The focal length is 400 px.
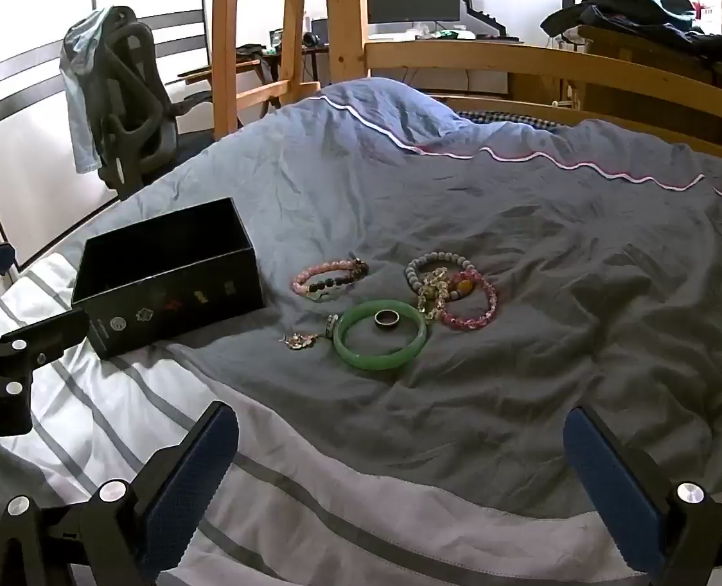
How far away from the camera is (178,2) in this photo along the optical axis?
1.926 m

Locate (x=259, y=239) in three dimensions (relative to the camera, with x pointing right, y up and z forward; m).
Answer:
(-0.122, 0.063, 0.463)

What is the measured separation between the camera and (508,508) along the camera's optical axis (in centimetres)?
18.8

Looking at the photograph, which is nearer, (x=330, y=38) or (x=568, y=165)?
(x=568, y=165)

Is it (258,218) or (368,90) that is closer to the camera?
(258,218)

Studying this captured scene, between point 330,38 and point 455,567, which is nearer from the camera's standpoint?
point 455,567

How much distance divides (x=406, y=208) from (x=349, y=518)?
36.2 centimetres

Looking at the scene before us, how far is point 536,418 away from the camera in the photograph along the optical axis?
0.766 ft

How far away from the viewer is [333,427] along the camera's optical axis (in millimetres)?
246

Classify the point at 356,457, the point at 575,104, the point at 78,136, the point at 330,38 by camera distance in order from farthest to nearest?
the point at 78,136
the point at 575,104
the point at 330,38
the point at 356,457

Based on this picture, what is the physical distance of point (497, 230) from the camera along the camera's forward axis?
0.393 meters

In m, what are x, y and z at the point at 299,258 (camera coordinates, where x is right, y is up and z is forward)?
(-0.067, 0.037, 0.423)

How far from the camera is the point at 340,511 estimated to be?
0.185m

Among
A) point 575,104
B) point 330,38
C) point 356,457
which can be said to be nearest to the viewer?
point 356,457

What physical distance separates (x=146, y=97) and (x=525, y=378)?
5.137ft

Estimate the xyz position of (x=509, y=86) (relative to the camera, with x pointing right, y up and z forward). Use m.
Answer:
(0.647, 0.947, 1.541)

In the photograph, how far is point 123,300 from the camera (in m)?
0.294

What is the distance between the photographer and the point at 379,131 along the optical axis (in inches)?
24.52

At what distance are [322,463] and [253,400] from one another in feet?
0.235

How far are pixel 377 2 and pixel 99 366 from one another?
209.3cm

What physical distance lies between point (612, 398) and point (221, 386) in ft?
0.911

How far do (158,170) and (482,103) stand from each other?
48.80 inches

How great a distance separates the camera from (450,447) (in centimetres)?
22.8
